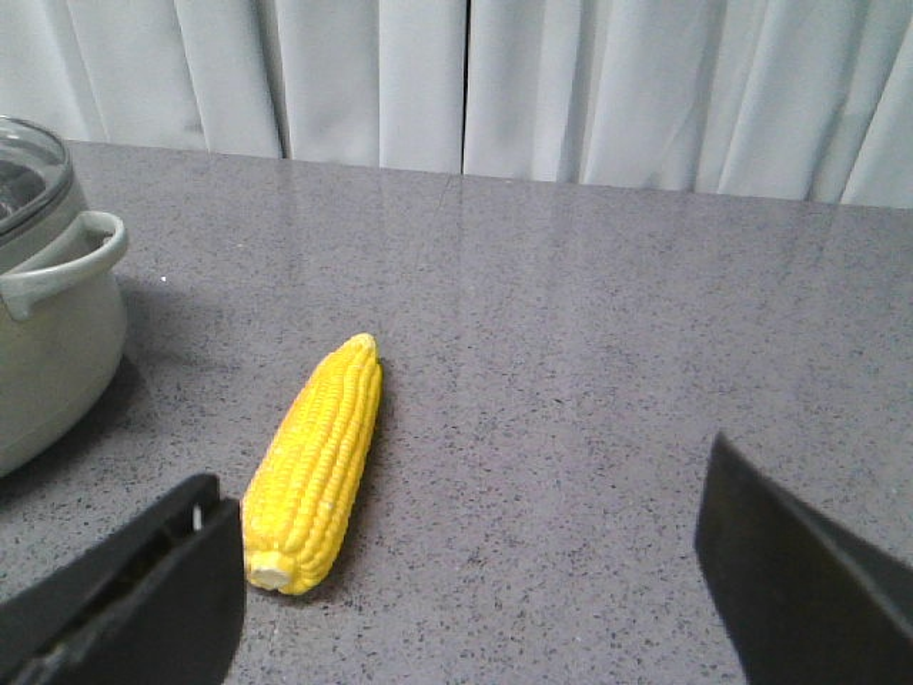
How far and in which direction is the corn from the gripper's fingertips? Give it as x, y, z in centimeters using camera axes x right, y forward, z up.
(-7.3, 20.1, -4.9)
